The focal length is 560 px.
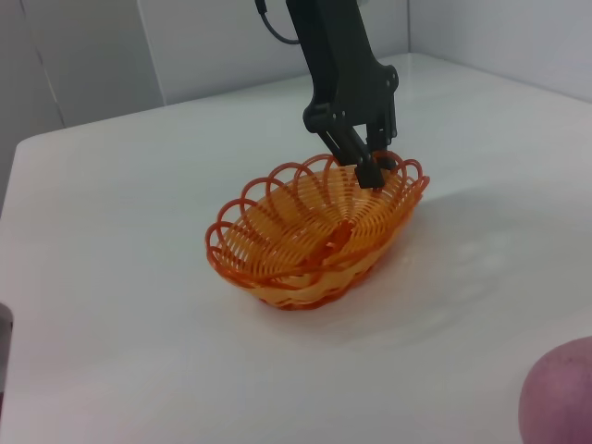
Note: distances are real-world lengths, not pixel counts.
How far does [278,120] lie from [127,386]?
1.419ft

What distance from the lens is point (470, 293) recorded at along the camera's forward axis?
0.331m

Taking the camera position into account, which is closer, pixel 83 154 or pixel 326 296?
pixel 326 296

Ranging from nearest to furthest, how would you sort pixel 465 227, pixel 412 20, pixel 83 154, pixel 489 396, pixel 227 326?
pixel 489 396 < pixel 227 326 < pixel 465 227 < pixel 83 154 < pixel 412 20

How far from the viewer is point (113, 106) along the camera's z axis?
1.048m

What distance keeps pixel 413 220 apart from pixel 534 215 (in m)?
0.084

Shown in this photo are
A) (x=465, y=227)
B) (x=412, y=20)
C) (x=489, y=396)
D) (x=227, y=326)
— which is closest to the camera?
(x=489, y=396)

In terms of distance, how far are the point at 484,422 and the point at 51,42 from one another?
0.969 meters

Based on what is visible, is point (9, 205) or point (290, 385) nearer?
point (290, 385)

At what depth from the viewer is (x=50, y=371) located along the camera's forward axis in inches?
12.67

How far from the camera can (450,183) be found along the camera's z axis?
18.22 inches

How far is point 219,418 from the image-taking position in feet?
0.898

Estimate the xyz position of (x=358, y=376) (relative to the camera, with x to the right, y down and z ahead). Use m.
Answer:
(0.029, 0.078, 0.285)

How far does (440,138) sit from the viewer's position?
0.552 meters

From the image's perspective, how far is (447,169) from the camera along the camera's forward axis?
48.7cm

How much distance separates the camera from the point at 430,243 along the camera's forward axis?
0.386 m

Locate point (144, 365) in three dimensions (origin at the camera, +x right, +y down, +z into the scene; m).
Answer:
(-0.088, 0.080, 0.315)

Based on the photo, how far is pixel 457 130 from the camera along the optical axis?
563 millimetres

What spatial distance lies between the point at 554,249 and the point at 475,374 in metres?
0.128

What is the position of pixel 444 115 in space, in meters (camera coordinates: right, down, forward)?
(0.154, -0.118, 0.610)

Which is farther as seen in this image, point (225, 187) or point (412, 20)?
point (412, 20)

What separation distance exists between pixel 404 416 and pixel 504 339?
73 mm

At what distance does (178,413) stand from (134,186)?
1.045 ft
